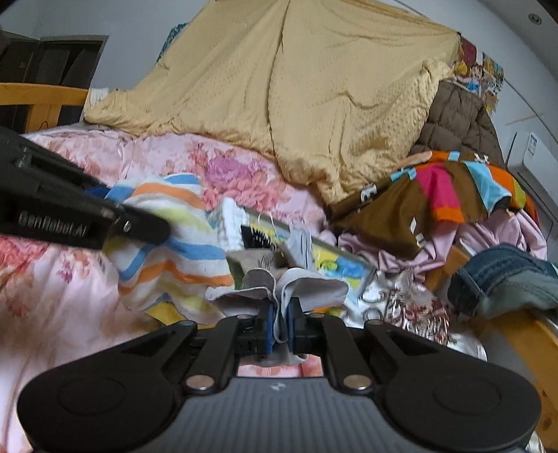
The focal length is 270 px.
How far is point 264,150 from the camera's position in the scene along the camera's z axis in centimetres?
81.9

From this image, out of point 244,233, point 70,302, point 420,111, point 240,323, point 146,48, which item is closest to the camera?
point 240,323

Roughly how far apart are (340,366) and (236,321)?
1.70 inches

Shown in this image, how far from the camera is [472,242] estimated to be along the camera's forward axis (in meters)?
0.465

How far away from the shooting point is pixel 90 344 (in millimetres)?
195

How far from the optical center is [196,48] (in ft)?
3.271

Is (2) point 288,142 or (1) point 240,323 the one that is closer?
(1) point 240,323

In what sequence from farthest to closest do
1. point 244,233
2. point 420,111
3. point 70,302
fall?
point 420,111 → point 244,233 → point 70,302

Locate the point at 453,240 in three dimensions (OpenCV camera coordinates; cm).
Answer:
(37.8, 2.6, 49.4)

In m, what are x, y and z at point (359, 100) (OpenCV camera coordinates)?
(0.319, -0.507, 0.956)

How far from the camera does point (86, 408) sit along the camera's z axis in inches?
1.37

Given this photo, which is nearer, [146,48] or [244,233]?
[244,233]

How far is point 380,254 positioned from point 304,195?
0.317 metres

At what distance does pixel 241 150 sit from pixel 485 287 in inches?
28.85

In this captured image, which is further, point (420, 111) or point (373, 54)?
point (373, 54)

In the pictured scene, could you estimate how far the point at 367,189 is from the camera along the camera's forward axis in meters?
0.665

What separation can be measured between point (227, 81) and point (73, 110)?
57.3 centimetres

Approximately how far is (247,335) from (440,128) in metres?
0.857

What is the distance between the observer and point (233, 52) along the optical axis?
0.912 m

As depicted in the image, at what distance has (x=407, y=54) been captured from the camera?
955mm

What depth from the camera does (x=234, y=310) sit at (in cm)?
13.8

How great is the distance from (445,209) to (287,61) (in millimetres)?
852

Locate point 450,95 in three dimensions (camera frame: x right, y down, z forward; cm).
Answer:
(57.5, -45.3, 69.2)
